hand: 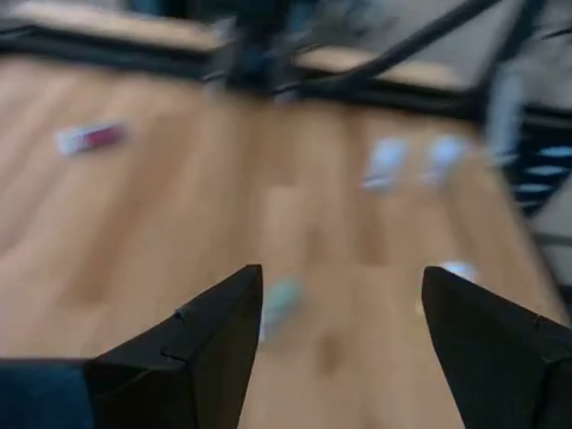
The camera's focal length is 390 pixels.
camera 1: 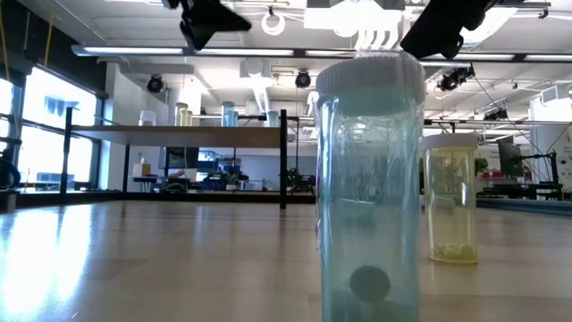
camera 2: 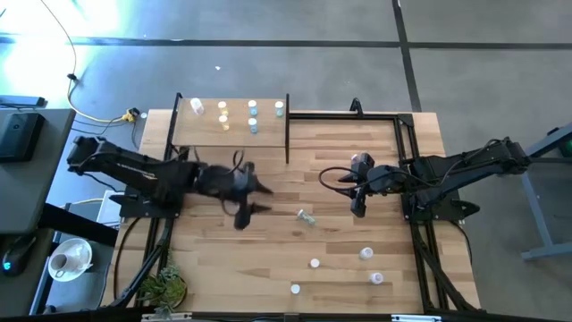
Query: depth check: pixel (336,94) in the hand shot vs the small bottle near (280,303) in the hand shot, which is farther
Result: pixel (336,94) in the hand shot
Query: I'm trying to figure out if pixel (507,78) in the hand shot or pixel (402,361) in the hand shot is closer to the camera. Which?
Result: pixel (402,361) in the hand shot
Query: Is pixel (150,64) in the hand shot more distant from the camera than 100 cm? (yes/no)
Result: no
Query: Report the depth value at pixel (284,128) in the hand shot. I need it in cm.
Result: 53.9
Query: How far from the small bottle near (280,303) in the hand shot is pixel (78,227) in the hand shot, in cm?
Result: 21.2
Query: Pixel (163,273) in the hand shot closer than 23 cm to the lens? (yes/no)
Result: no
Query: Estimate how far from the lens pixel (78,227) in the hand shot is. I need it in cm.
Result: 39.1
